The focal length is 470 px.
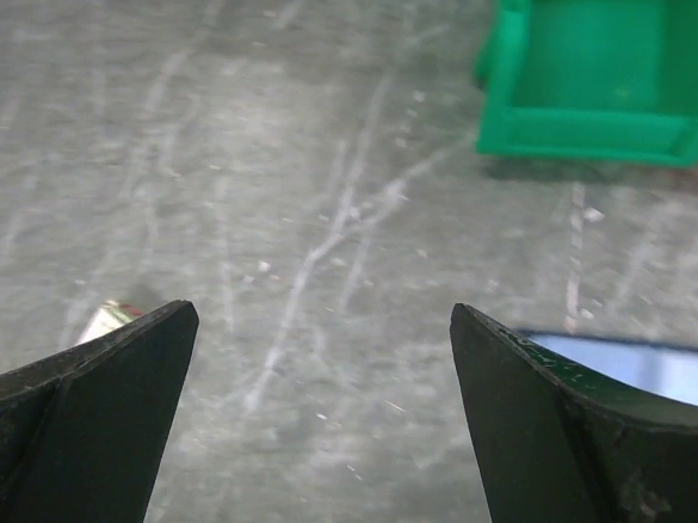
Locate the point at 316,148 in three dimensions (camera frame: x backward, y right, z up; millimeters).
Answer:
(-296, -21, 72)

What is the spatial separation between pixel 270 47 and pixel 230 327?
0.183 metres

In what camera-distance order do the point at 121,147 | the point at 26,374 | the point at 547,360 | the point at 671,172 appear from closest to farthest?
1. the point at 26,374
2. the point at 547,360
3. the point at 671,172
4. the point at 121,147

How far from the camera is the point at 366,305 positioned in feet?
0.966

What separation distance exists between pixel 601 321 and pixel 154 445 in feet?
0.863

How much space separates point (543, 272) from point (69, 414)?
0.875ft

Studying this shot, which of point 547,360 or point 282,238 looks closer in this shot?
point 547,360

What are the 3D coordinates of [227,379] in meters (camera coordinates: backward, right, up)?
(-0.301, -0.079, -0.076)

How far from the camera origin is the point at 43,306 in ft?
1.015

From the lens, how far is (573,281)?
286mm

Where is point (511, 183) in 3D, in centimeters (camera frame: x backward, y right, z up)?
(-28.8, 10.0, 4.8)

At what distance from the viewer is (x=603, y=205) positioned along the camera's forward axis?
0.285 metres

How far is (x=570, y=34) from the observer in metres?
0.284

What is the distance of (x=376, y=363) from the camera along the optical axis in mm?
294

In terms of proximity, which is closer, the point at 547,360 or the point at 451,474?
the point at 547,360

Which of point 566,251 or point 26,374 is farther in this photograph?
point 566,251

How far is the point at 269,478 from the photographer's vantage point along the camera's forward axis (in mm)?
299

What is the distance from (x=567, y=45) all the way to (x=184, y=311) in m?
0.274

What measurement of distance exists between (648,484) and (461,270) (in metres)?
0.230

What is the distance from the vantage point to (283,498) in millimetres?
299

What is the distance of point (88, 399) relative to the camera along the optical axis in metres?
0.088

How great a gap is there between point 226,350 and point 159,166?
12.8cm

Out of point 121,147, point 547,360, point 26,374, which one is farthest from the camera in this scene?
point 121,147
